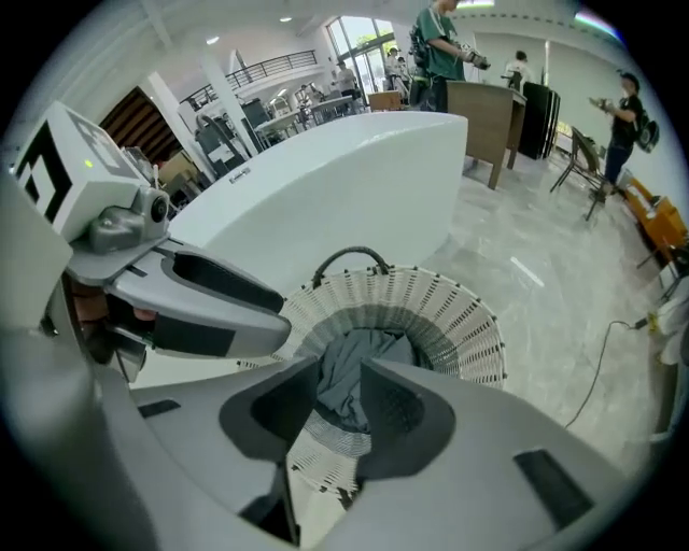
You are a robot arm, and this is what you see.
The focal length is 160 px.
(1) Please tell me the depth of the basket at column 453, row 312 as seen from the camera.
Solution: around 26.6 cm
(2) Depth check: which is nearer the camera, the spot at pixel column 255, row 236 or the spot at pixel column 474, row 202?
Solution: the spot at pixel column 255, row 236
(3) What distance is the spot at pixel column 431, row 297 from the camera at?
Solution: around 28.5 cm
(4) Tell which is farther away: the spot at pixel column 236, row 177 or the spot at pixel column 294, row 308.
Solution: the spot at pixel column 236, row 177
